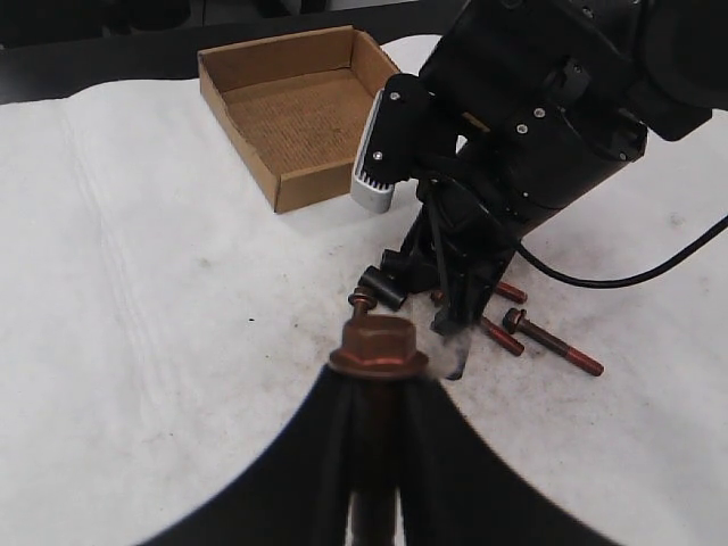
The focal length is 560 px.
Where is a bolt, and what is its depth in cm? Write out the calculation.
Location: (514, 321)
Opposite edges: (505, 316), (602, 365)
Apparent size = √((602 − 505)² + (365 − 316)²) = 109 px
Physical size ≈ 7.4 cm
Distance from the camera = focal length × physical size ÷ apparent size = 560 × 7.4 ÷ 109 = 38.0 cm
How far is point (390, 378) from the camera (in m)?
0.107
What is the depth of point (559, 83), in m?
0.255
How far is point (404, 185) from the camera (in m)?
0.471
